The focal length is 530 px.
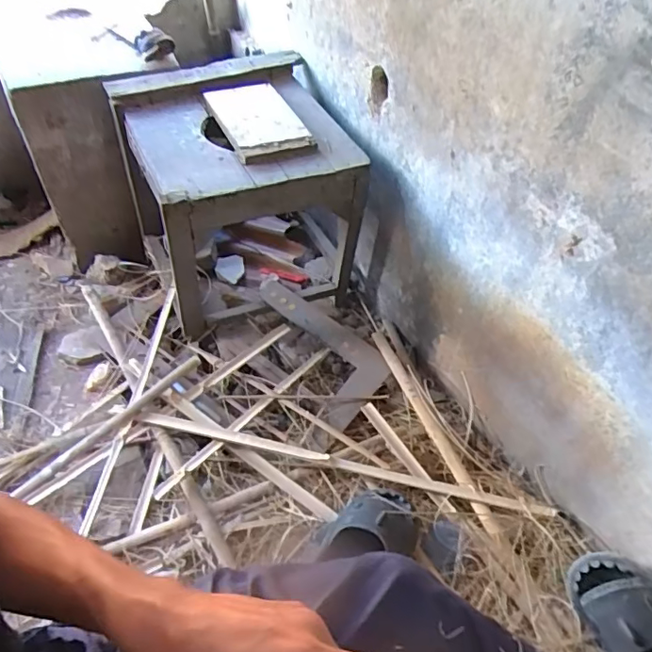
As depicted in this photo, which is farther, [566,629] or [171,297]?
[171,297]

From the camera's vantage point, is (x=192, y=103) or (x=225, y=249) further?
(x=225, y=249)

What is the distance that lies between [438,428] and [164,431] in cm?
54.6

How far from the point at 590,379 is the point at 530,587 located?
1.177 feet

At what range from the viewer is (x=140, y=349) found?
1.167 metres

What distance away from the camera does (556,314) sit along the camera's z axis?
82.1 cm

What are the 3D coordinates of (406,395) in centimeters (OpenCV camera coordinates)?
(17.1, 14.7, 112.8)

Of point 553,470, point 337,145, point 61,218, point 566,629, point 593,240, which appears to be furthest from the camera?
point 61,218

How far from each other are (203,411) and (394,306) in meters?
0.501

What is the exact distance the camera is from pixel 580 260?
2.456 feet

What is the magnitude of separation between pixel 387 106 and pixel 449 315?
43.0 cm

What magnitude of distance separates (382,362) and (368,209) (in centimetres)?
35.6

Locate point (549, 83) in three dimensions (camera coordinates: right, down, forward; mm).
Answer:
(293, -318, 695)

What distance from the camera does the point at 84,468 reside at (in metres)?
1.001

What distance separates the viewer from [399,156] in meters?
1.023

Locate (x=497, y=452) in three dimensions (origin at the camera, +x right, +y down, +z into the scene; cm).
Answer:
(34.2, 25.3, 106.0)

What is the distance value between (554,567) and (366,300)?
0.722 meters

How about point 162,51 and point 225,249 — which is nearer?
point 162,51

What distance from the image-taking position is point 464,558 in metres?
0.879

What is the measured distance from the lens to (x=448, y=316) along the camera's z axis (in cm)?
109.4

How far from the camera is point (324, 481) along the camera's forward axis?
1.017 metres

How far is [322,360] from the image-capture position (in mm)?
1210

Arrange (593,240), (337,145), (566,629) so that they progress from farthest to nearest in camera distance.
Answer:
(337,145)
(566,629)
(593,240)
